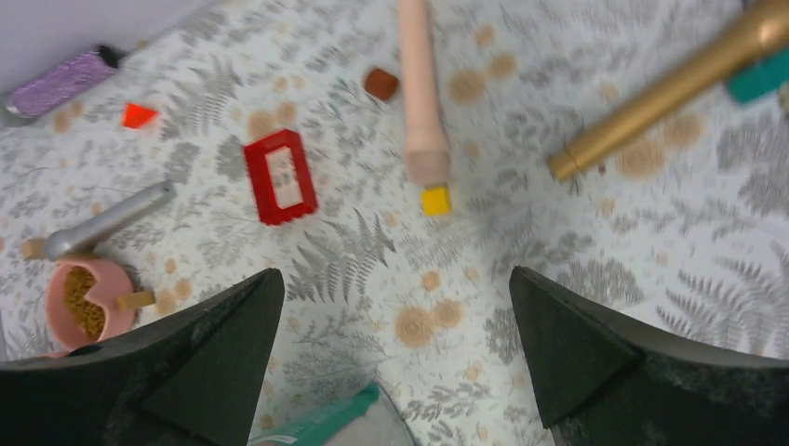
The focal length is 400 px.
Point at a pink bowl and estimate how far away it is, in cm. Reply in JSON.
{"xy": [113, 282], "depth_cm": 54.0}
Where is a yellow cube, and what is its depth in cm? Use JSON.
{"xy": [436, 204], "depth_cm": 41.1}
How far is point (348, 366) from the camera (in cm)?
47.0
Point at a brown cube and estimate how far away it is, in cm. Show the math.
Pixel: (381, 84)
Edges: (366, 77), (395, 91)
Size in pixels = sqrt((395 - 366)^2 + (91 - 77)^2) = 32 px
True size: about 3.5 cm
Depth = focal length * true size / size in pixels = 400 * 3.5 / 32 = 43.8 cm
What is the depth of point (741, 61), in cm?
32.1
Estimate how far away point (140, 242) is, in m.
0.580
